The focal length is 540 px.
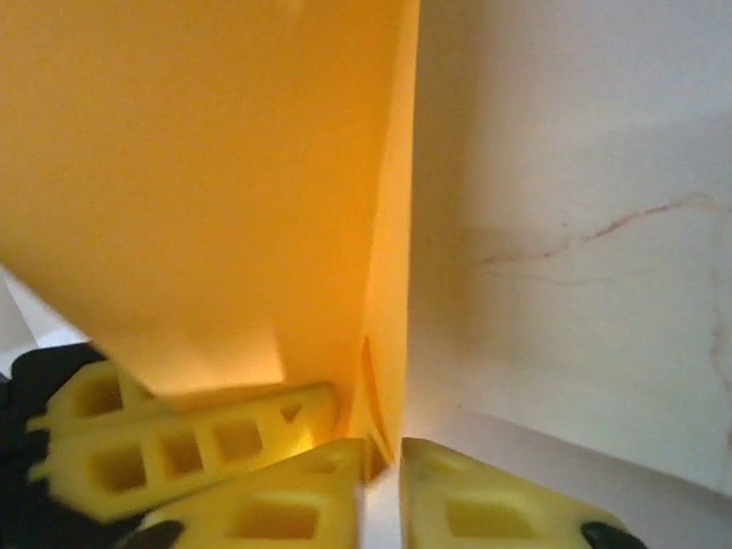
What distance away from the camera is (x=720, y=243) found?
0.214ft

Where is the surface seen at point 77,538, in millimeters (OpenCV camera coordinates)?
(-51, 47, 96)

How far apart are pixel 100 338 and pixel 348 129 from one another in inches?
2.34

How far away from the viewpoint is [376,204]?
0.311ft

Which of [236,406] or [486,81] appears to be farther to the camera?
[236,406]

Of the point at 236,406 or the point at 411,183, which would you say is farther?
the point at 236,406

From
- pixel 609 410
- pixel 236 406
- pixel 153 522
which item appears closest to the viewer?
pixel 153 522

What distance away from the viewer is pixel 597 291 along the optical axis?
0.080 m

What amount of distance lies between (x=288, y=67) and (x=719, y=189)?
0.204 ft

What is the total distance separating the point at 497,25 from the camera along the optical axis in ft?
0.242

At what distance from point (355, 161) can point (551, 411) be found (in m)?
0.057

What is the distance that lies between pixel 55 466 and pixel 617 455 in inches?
4.08

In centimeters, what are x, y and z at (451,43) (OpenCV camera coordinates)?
(1.3, -3.5, 8.0)

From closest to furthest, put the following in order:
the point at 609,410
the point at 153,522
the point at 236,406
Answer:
the point at 153,522 → the point at 609,410 → the point at 236,406

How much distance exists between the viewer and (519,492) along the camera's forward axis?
71mm

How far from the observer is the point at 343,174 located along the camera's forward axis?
92 mm

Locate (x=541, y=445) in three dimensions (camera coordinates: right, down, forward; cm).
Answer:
(3.4, 3.3, 10.2)

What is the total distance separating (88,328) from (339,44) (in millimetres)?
67

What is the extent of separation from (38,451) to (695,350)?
0.387ft

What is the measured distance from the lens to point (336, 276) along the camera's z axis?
10.4 cm

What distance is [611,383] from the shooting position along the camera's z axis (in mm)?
85

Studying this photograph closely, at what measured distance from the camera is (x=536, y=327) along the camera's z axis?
9.1 centimetres
